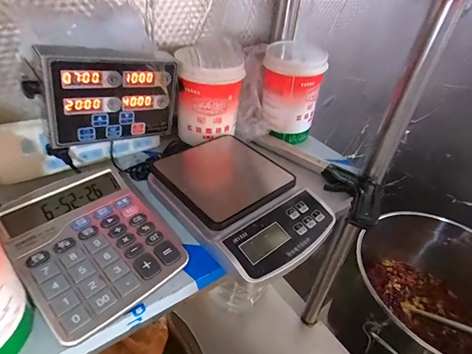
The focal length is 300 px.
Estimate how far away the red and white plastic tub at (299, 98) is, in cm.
56.0
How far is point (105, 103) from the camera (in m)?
0.369
